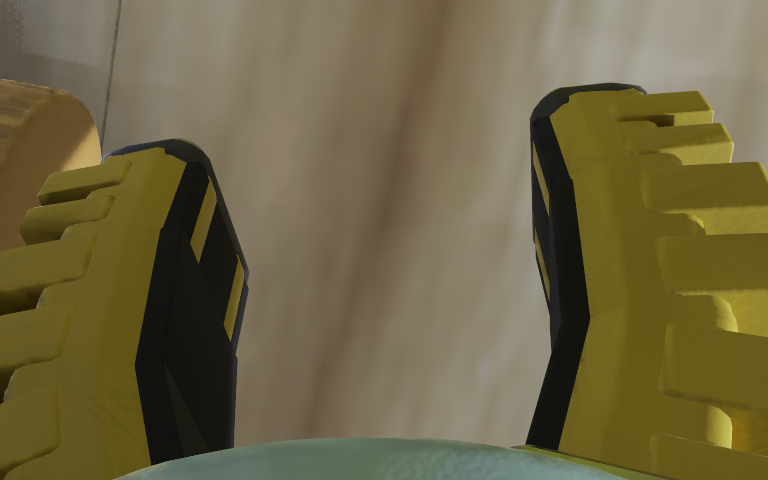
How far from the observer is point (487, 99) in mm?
209

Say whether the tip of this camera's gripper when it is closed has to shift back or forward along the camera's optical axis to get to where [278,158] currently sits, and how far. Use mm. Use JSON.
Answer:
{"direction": "forward", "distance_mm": 93}

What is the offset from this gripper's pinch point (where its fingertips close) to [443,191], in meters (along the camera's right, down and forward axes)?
(0.018, -0.013, 0.096)

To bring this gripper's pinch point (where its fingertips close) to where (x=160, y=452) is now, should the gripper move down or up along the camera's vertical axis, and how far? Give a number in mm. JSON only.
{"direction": "down", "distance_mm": 23}

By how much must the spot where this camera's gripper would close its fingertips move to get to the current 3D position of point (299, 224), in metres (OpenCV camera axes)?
(-0.024, -0.003, 0.097)

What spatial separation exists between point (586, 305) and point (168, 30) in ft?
0.533

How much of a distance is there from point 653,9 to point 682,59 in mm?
16

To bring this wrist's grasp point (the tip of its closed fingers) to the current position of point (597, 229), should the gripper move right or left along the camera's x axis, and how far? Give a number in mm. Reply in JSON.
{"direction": "right", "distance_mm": 26}

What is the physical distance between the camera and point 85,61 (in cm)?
20.5

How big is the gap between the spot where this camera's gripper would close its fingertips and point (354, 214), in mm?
97

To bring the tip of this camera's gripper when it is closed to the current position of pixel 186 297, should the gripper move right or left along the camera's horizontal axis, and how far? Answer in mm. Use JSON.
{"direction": "left", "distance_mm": 25}

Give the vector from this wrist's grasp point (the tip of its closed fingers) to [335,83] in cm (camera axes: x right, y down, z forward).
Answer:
(-1.3, -4.3, 8.9)

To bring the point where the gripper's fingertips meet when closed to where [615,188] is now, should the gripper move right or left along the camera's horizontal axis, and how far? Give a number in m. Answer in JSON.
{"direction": "right", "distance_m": 0.029}

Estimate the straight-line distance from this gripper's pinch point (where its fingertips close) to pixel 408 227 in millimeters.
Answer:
98

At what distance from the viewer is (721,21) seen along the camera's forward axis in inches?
8.12

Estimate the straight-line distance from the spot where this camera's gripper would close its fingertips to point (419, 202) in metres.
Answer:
0.098

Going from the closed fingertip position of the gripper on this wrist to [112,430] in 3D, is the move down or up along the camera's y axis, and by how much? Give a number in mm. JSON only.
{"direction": "down", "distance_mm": 21}

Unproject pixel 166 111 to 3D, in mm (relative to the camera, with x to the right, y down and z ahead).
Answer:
(-62, -36, 208)

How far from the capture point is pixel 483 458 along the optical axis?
0.046 meters

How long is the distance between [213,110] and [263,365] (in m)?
0.078
